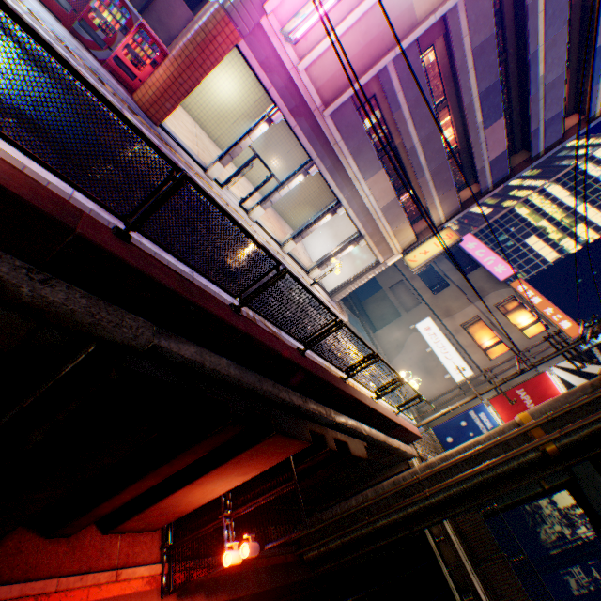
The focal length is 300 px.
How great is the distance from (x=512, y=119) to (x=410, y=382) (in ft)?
52.4

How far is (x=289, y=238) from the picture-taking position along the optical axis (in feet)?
57.6

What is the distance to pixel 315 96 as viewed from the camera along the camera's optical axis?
12.4 meters

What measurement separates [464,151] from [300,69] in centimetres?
1138

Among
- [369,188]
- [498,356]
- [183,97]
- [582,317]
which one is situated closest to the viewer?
[183,97]

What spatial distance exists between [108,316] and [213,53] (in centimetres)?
1120

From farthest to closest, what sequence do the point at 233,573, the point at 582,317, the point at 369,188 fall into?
the point at 582,317 → the point at 369,188 → the point at 233,573

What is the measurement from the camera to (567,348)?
505 inches

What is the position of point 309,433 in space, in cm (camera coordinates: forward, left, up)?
(778, -23, -344)

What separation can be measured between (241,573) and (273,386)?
8.56 meters

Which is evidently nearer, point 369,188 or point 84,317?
point 84,317

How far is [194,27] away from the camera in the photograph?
10727 millimetres

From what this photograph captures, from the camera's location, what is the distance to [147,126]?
10.9 metres

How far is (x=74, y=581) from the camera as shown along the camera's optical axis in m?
7.02

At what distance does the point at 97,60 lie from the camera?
10641mm

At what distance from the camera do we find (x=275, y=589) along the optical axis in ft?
39.7

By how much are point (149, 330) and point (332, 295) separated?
17396 mm

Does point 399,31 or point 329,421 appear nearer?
point 329,421

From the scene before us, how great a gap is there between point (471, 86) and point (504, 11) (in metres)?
3.24

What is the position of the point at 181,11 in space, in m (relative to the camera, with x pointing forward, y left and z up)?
(13.33, 5.27, 12.81)

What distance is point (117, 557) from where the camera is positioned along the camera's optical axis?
314 inches

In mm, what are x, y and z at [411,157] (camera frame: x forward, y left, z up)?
(15438, -5717, 7357)

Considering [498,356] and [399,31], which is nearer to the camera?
[399,31]
